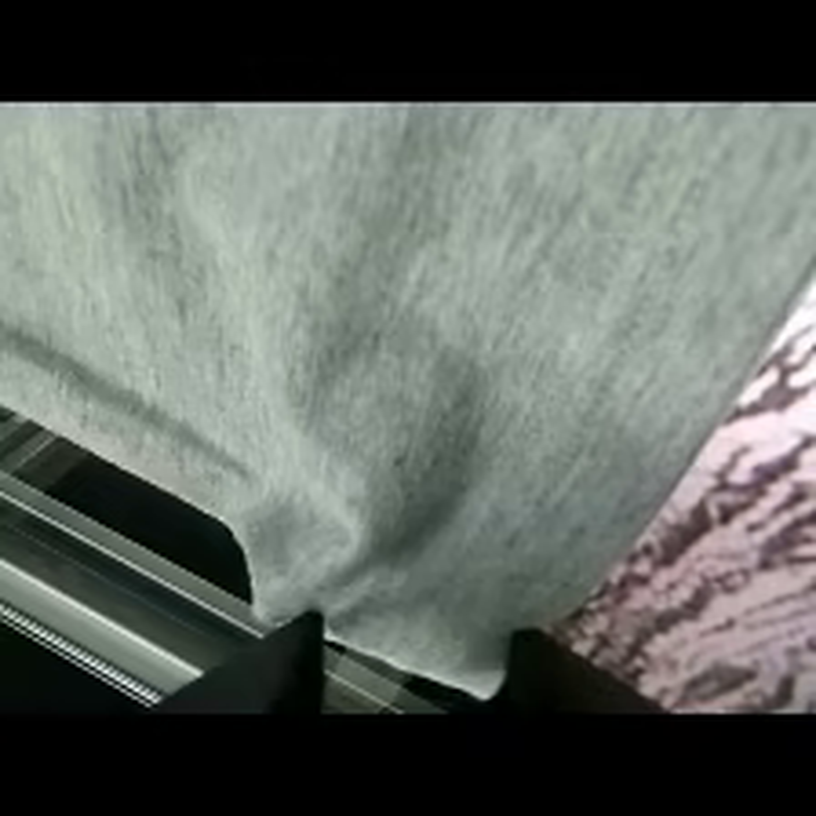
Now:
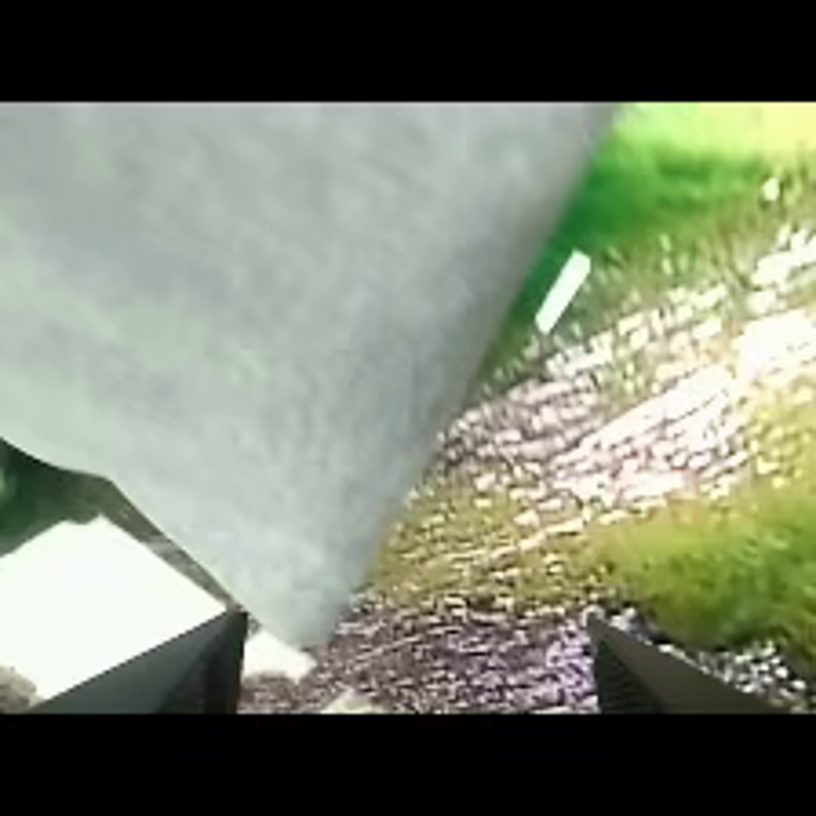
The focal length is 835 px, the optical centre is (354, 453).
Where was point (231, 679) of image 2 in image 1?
on the gripper
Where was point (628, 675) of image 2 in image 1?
on the gripper
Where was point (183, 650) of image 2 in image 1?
on the gripper
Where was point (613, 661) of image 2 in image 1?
on the gripper
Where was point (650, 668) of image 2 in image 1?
on the gripper
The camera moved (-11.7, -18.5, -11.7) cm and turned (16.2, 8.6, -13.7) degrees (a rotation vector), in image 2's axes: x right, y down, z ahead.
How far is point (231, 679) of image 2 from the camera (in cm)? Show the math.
Match in image 1: it moves with the camera, so can't triangulate
Depth ≈ 15.2 cm
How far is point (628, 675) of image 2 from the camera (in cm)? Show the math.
Match in image 1: it moves with the camera, so can't triangulate
Depth ≈ 13.6 cm
